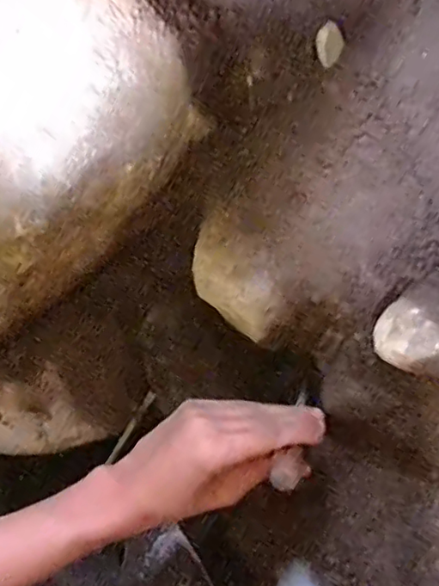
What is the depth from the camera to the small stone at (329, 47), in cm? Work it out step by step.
Edges: (327, 21), (332, 67)
Physical size parallel to the image plane ~ 3.6 cm
Apparent size = sqrt((332 - 327)**2 + (67 - 21)**2) = 46 px
Focal length ~ 570 px
Depth = focal length * physical size / apparent size = 570 * 3.6 / 46 = 44.6 cm
